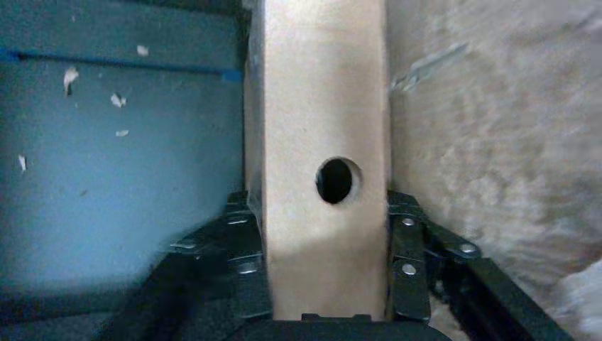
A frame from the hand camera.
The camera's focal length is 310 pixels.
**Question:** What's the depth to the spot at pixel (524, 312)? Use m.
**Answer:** 0.079 meters

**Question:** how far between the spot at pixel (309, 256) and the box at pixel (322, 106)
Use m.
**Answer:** 0.054 meters

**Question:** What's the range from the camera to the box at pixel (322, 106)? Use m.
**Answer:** 0.114 meters

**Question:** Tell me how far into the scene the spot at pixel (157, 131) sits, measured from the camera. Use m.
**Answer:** 0.243 meters

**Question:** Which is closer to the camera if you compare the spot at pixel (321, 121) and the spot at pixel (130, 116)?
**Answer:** the spot at pixel (321, 121)

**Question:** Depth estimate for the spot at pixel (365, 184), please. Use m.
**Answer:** 0.117 meters

